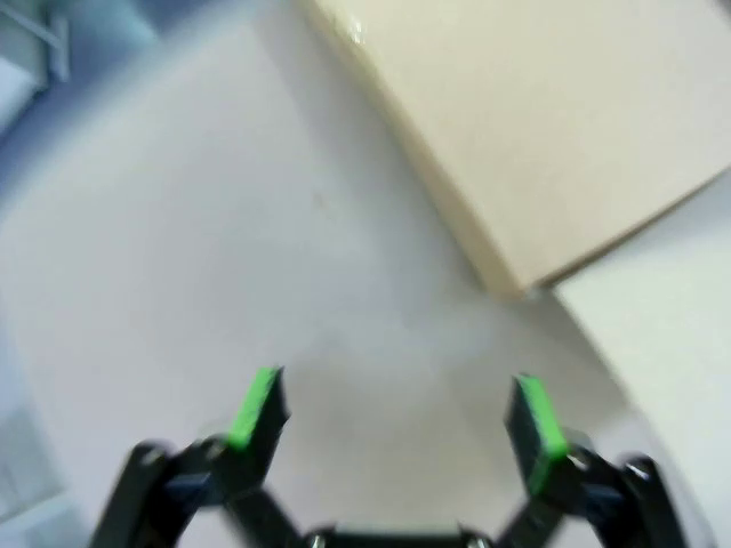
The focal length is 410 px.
Is the box seen at (548, 126) less than 24 cm out from the lens?
Yes
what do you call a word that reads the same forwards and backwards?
a palindrome
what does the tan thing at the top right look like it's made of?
it looks like it's made of cardboard.
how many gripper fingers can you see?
there are two gripper fingers.
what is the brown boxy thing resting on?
it's resting on a pale, whitish surface.
